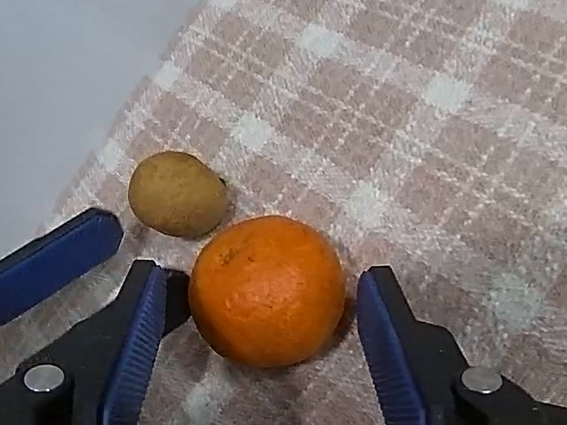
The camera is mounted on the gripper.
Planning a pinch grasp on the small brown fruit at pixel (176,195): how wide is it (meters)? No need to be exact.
Roughly 0.03 m.

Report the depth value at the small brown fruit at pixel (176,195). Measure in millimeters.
The small brown fruit at pixel (176,195) sits about 151 mm away.

